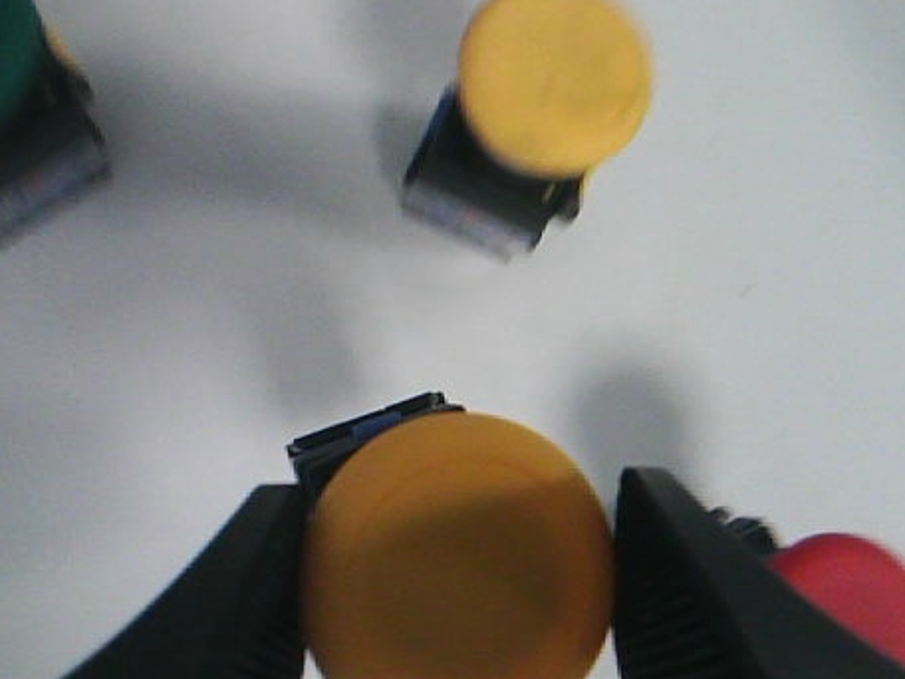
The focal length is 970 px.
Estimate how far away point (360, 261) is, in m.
0.262
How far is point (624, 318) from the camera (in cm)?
27.5
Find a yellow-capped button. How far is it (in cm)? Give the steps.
Location: (453, 576)
Opposite edges: (301, 581), (610, 560)
Span in pixels = sqrt((610 - 301)^2 + (581 - 560)^2) = 310 px
Real span ≈ 3.5 cm
Depth = focal length * real span / span in pixels = 970 * 3.5 / 310 = 11.0 cm
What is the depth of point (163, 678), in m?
0.074
